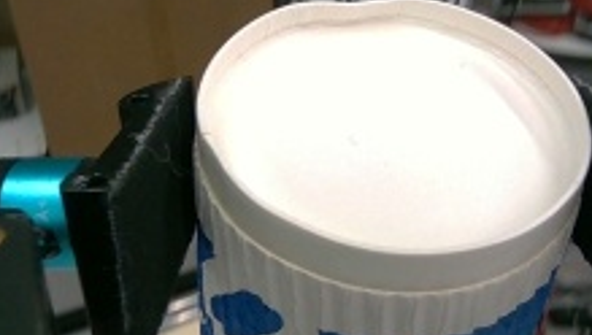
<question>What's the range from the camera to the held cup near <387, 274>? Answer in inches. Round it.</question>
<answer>about 3 in</answer>
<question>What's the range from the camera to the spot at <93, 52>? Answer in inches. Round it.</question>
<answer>about 67 in</answer>
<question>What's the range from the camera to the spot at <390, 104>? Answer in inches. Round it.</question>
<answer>about 4 in</answer>
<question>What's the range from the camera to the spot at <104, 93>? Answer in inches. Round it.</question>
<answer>about 70 in</answer>
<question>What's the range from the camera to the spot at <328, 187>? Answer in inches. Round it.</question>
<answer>about 3 in</answer>
